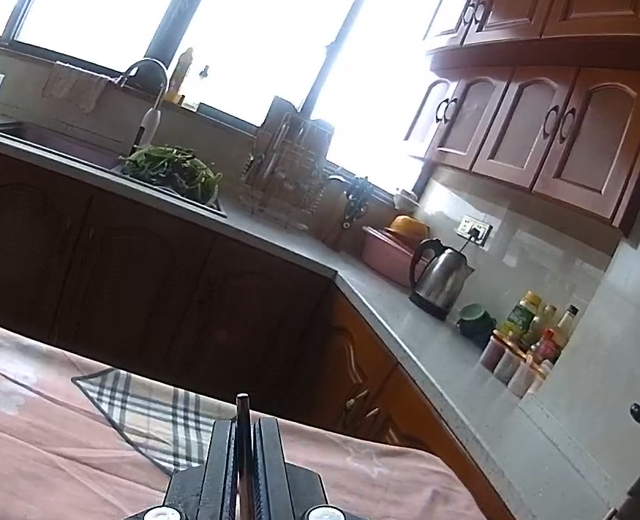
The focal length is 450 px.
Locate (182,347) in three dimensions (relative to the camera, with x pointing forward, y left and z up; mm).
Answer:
(1261, 400, -252)

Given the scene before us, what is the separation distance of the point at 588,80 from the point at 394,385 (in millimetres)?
971

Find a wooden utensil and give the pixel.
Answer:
(243, 412)

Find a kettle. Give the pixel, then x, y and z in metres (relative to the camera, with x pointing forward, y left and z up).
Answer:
(441, 275), at (1.464, -0.404, -0.043)

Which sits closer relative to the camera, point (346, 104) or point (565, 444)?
point (565, 444)

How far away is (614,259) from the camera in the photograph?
87.2cm

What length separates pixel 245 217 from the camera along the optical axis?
141.8 centimetres

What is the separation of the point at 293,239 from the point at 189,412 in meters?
1.036

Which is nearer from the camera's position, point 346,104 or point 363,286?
point 363,286

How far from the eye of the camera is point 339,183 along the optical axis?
5.534ft

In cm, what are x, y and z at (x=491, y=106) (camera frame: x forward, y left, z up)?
(139.6, -59.1, 52.4)

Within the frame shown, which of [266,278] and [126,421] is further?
[266,278]

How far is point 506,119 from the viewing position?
4.277ft

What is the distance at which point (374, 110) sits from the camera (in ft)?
6.614

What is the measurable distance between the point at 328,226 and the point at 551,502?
1.292m

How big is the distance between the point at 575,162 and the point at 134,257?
3.913 ft

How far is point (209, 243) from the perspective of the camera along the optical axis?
119.8cm

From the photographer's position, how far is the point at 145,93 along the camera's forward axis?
1.503 m

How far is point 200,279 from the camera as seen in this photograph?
4.000 feet
